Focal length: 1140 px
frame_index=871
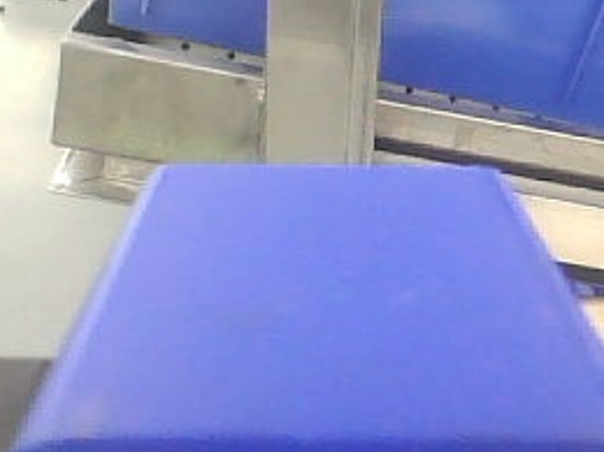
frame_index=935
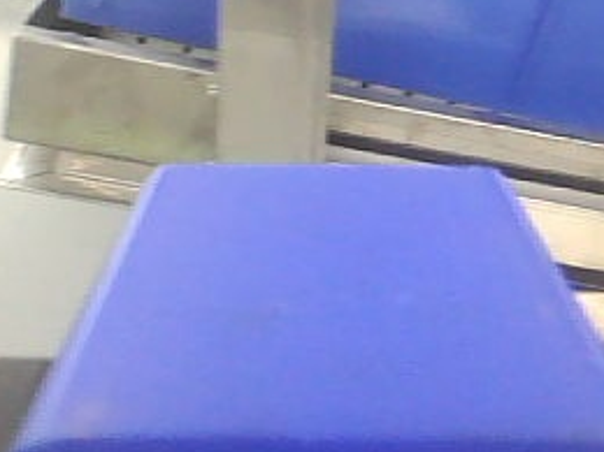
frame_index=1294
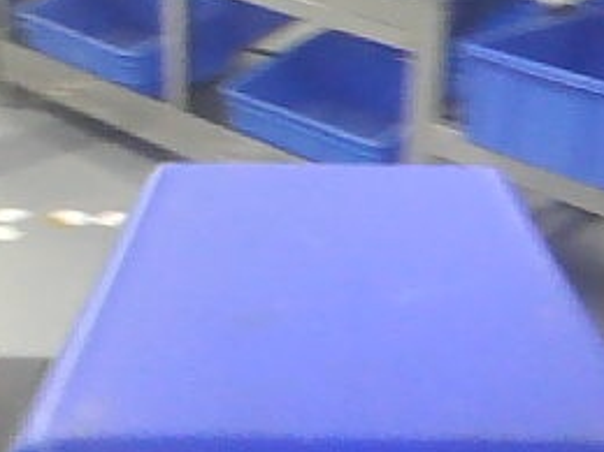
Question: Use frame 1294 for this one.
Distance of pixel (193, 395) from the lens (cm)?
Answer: approx. 8.1 centimetres

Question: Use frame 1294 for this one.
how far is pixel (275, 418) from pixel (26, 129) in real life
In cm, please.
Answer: approx. 292.2 centimetres

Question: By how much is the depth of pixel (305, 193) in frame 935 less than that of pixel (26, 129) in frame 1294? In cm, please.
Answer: 278.8 centimetres

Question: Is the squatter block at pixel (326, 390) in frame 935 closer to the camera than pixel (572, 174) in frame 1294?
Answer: yes

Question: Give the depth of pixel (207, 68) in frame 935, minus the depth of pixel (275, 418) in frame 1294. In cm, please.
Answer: 60.0 centimetres

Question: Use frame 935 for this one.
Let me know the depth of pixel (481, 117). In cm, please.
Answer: approx. 71.7 centimetres

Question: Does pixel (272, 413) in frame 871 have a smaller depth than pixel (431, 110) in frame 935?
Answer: yes

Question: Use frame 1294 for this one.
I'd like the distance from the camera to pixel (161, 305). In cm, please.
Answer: approx. 9.4 centimetres

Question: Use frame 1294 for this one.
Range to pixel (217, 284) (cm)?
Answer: approx. 9.7 centimetres

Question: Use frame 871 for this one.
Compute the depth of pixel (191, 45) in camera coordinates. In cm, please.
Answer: approx. 70.9 centimetres

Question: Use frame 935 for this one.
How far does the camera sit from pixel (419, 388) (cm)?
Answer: approx. 8.1 centimetres

